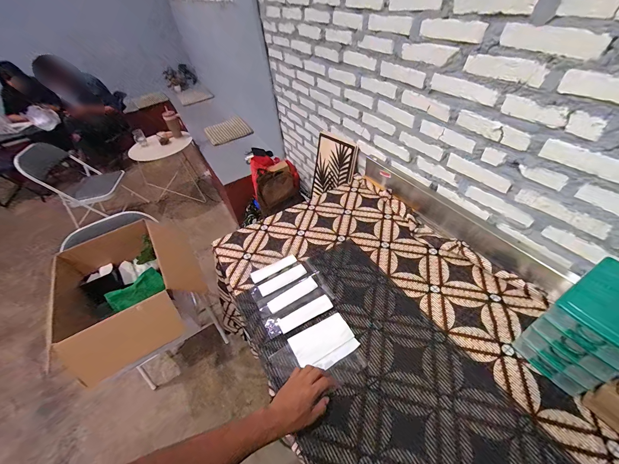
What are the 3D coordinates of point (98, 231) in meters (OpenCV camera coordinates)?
(-0.995, -0.003, 1.252)

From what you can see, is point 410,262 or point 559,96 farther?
point 410,262

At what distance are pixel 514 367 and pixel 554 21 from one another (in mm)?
733

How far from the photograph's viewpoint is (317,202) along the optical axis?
113.6cm

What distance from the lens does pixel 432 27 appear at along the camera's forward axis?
725 mm

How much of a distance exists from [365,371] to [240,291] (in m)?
0.427

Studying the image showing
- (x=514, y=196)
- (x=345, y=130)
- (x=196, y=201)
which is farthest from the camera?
(x=196, y=201)

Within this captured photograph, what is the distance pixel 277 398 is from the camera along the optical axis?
1.754 feet

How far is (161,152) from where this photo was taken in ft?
8.173

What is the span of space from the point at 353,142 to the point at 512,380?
3.477 ft

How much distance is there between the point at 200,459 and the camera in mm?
409

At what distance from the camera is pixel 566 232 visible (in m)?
0.660

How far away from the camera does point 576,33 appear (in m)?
0.501

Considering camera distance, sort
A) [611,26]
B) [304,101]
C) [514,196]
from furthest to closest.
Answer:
[304,101] → [514,196] → [611,26]

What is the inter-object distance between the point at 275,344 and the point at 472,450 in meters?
0.463

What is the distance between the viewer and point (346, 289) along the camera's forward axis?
2.631 ft

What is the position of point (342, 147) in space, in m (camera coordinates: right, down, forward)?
(0.172, -0.438, 1.378)

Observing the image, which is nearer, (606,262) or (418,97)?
(606,262)

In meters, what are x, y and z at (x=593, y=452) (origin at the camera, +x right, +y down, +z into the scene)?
(0.541, 0.421, 0.506)

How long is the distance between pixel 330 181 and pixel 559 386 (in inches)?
46.94

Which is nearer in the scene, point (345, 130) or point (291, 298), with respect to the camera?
point (291, 298)

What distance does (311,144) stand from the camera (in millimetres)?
1793

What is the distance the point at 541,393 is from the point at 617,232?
0.383 metres
